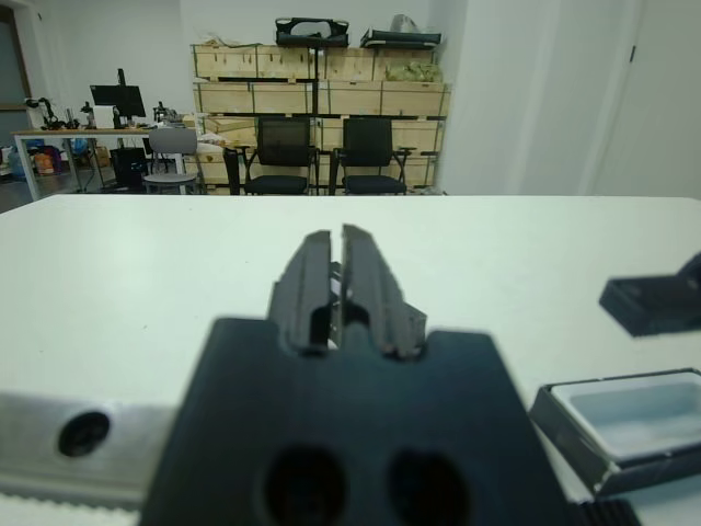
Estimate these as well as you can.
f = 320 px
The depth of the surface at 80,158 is 349 cm.
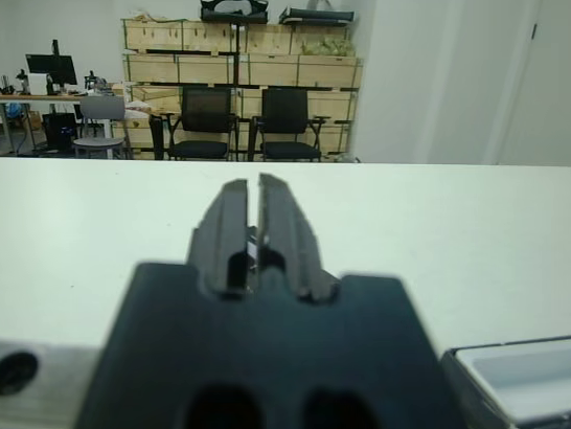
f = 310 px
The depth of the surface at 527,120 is 192 cm.
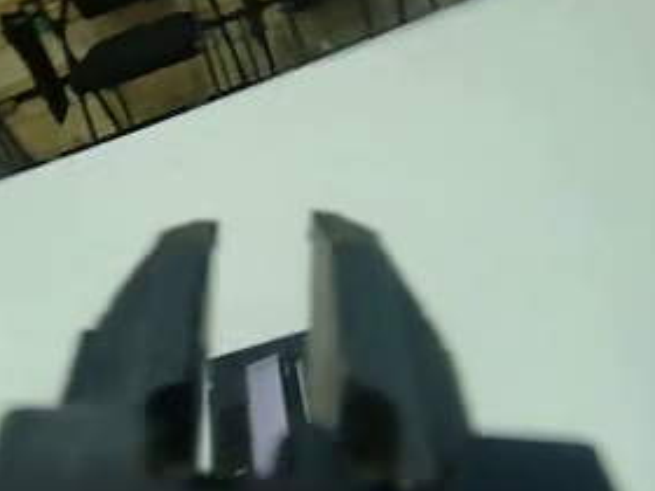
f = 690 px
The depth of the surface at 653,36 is 45 cm.
